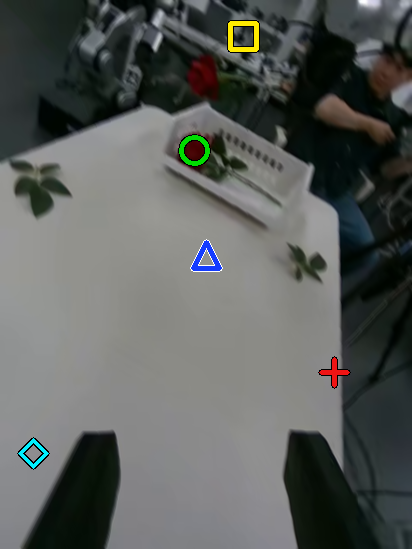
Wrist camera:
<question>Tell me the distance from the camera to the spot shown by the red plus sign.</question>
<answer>23.0 in</answer>
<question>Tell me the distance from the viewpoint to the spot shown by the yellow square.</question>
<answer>123.3 in</answer>
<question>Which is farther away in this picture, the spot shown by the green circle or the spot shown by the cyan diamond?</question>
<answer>the spot shown by the green circle</answer>
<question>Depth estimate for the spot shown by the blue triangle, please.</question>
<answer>26.2 in</answer>
